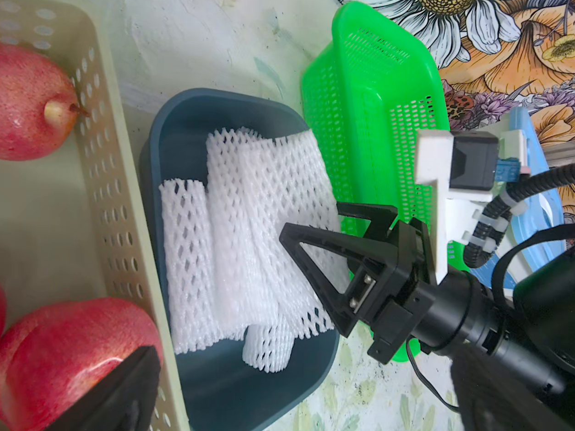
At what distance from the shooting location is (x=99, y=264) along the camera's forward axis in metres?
0.240

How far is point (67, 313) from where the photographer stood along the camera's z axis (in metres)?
0.156

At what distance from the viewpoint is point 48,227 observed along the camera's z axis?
0.732 feet

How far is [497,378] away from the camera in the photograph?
0.250 feet

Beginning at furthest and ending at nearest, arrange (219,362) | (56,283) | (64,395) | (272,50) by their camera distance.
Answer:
1. (272,50)
2. (219,362)
3. (56,283)
4. (64,395)

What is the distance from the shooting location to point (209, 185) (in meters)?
0.240

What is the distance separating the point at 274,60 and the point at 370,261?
0.284 metres

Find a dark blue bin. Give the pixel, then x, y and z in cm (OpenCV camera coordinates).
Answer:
(241,399), at (-3.6, 14.2, 27.3)

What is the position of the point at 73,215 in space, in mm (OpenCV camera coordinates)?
(-151, -1, 232)

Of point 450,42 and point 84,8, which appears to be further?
point 450,42

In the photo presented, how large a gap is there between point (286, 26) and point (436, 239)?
334mm

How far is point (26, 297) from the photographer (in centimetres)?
21.5

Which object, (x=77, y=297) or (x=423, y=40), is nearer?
(x=77, y=297)

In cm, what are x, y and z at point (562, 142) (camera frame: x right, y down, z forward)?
(69.5, -17.2, 71.4)

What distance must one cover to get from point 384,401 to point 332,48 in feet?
1.474

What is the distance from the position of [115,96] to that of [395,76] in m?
0.425

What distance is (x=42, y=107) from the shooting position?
18.3 centimetres

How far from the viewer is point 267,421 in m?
0.246
